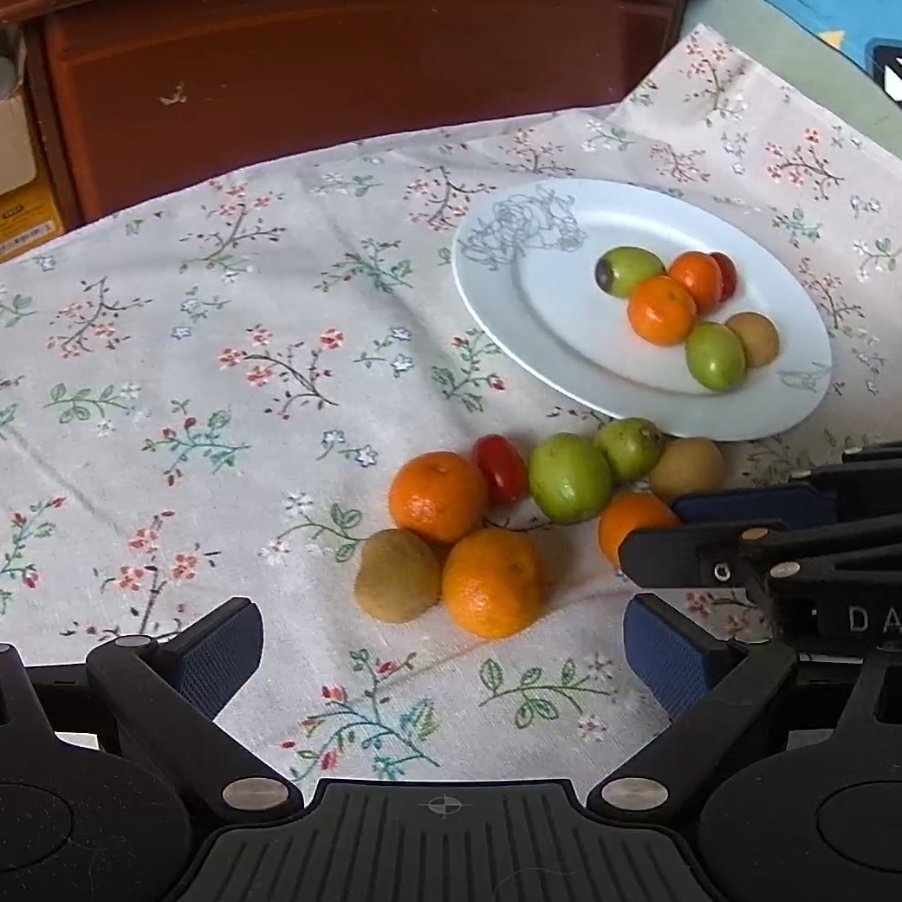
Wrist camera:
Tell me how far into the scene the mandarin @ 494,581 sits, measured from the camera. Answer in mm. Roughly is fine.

I'd say 190 millimetres.

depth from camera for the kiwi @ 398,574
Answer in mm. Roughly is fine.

Maybe 195 millimetres.

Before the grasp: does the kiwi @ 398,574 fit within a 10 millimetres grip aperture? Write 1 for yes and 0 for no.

0

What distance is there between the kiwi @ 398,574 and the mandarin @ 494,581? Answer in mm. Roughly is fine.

Best guess: 29 millimetres.

